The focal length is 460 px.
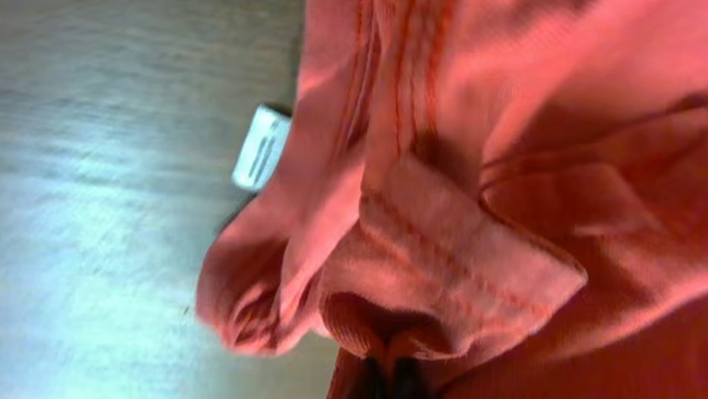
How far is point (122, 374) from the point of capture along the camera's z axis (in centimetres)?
27.0

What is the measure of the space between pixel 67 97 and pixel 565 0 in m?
0.152

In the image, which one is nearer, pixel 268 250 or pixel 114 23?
pixel 114 23

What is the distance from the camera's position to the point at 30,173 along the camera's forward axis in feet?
0.577

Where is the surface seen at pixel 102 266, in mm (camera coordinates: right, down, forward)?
(-108, 29, 208)

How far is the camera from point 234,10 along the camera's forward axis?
0.132 meters

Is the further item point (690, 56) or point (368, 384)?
point (690, 56)

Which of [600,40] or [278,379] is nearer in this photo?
[600,40]

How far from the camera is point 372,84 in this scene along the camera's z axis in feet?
0.462

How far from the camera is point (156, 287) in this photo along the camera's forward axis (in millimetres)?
216

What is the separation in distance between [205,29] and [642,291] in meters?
0.169

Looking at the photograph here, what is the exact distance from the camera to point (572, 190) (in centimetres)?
15.7

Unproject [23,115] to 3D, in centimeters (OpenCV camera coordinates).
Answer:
(-10.7, -2.7, 16.0)

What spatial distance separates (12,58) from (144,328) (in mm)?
141

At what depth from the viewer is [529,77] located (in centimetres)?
13.2

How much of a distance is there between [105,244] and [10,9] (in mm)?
95

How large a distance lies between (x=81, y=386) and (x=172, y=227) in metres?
0.162

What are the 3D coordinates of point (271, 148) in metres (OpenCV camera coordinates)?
(-0.028, -0.017, 0.162)

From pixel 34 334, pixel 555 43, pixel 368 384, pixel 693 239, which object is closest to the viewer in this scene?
pixel 368 384

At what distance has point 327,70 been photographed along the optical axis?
0.462 ft

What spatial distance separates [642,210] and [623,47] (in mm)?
60

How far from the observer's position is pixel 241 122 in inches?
6.14

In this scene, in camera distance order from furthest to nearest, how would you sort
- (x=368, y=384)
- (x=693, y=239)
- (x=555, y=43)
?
(x=693, y=239), (x=555, y=43), (x=368, y=384)
